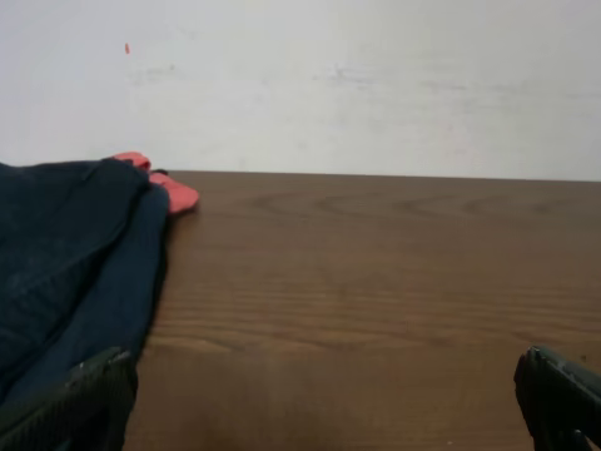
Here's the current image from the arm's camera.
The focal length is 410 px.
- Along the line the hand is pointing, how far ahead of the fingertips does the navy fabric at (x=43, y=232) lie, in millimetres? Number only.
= 254
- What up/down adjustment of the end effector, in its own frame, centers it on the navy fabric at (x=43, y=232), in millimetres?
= down: 94
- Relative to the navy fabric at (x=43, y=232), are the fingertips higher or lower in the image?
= lower
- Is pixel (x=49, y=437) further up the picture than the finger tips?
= no
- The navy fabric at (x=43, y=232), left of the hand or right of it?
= left
